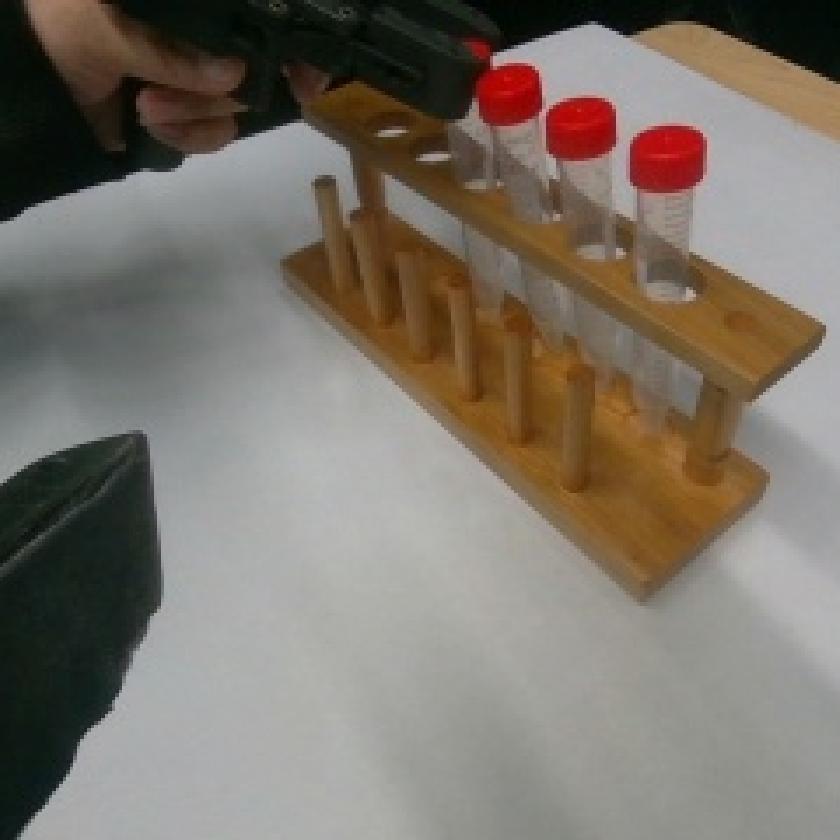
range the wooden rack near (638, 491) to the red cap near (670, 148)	12.0 cm
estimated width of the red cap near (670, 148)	1.9 cm
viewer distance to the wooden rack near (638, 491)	27.2 cm
